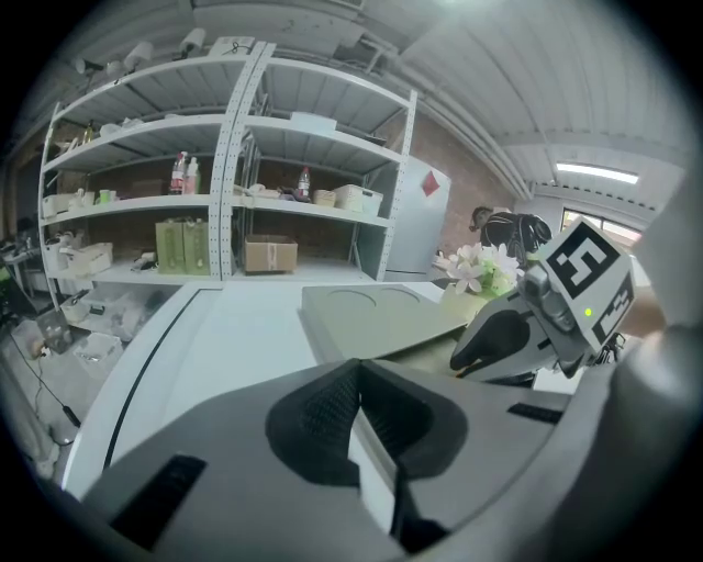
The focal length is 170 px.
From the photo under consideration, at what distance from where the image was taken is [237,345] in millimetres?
186

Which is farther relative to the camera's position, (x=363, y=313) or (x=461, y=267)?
(x=461, y=267)

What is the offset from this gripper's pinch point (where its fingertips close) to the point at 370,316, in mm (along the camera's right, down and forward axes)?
(16, -3, 117)

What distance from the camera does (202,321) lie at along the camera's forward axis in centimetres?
20.6

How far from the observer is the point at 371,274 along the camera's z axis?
1.228 metres

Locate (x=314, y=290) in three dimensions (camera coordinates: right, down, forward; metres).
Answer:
(-0.067, 0.017, 0.281)

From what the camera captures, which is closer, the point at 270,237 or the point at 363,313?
the point at 363,313

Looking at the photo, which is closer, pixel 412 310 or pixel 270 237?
pixel 412 310

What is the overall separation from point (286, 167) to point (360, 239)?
2.945 ft

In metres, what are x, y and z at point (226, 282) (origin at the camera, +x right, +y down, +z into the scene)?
(-0.303, 0.005, 0.340)

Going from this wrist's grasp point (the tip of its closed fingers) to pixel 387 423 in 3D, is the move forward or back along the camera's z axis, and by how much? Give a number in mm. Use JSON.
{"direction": "back", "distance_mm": 34}

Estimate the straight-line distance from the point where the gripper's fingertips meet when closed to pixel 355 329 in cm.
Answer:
8.2

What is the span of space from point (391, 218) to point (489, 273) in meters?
0.830

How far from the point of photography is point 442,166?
5.753 feet

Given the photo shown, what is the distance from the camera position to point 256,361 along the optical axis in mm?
170

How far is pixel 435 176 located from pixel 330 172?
0.877m

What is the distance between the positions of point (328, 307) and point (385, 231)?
3.072 feet

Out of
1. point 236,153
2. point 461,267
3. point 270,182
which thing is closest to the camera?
point 461,267

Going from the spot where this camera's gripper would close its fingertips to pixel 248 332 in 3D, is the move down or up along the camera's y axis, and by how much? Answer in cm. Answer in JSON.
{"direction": "down", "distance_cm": 2.2}

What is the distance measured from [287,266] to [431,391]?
953mm

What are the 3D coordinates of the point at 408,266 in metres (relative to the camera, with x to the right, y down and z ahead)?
(0.433, -0.116, 1.276)

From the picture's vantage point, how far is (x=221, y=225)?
67.4 cm

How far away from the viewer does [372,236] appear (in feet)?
4.062

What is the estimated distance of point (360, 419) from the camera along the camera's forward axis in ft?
0.420

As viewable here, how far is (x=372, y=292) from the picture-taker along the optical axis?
31.5 centimetres

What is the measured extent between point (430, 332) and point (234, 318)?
0.300 metres

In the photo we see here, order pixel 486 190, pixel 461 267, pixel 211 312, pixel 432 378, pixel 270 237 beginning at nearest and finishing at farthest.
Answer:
pixel 432 378 < pixel 211 312 < pixel 461 267 < pixel 270 237 < pixel 486 190
